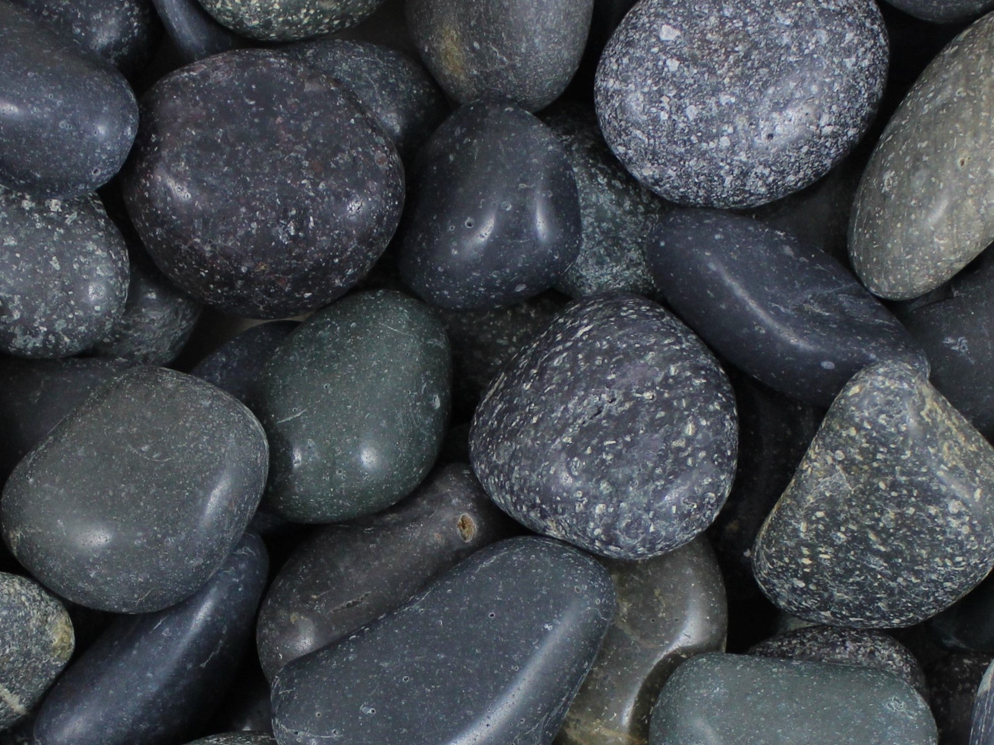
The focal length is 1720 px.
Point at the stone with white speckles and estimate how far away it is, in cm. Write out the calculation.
Position in the image: (610, 431)
Edge pixels: (470, 438), (736, 425)
Apparent span = sqrt((736 - 470)^2 + (438 - 425)^2) = 266 px
Real span: about 5.5 cm
Depth = focal length * real span / apparent span = 1720 * 5.5 / 266 = 35.6 cm
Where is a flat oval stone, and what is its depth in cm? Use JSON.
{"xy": [422, 669], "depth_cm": 34.9}
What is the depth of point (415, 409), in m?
0.37
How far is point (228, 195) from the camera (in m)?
0.36
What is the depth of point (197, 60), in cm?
37.6
